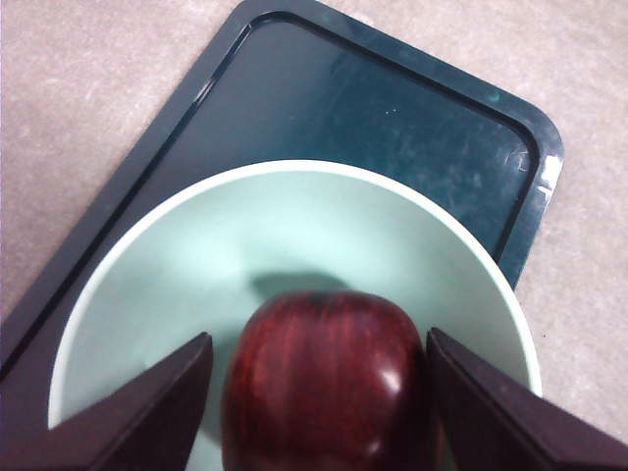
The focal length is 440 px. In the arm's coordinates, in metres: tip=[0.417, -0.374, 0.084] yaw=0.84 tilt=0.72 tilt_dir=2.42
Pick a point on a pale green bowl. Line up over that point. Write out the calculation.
Pale green bowl: at (295, 226)
Spot straight below the gripper: (325, 343)
Gap right in the picture ≈ -0.010 m
Gap up in the picture ≈ 0.043 m
Picture right, in the arm's axes = (cos(yaw), sin(yaw)) = (cos(0.84), sin(0.84)) = (0.667, 0.745)
Picture up, in the arm's axes = (-sin(yaw), cos(yaw)) = (-0.745, 0.667)
Move = gap right · picture right + gap up · picture up = -0.010 · (0.667, 0.745) + 0.043 · (-0.745, 0.667) = (-0.039, 0.021) m
New position = tip + move = (0.417, -0.374) + (-0.039, 0.021) = (0.378, -0.353) m
Distance to move = √((-0.039)² + 0.021²) = 0.044 m
Lined up already (within 0.02 m)? 0.044 ≥ 0.02, so no
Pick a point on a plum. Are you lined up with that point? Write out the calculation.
Plum: at (328, 378)
Spot straight below the gripper: (325, 343)
Gap right in the picture ≈ 0.000 m
Gap up in the picture ≈ -0.011 m
Picture right, in the arm's axes = (cos(yaw), sin(yaw)) = (cos(0.84), sin(0.84)) = (0.667, 0.745)
Picture up, in the arm's axes = (-sin(yaw), cos(yaw)) = (-0.745, 0.667)
Move = gap right · picture right + gap up · picture up = 0.000 · (0.667, 0.745) + (-0.011) · (-0.745, 0.667) = (0.008, -0.007) m
New position = tip + move = (0.417, -0.374) + (0.008, -0.007) = (0.425, -0.381) m
Distance to move = √(0.008² + (-0.007)²) = 0.011 m
Lined up (within 0.02 m)? 0.011 < 0.02, so yes
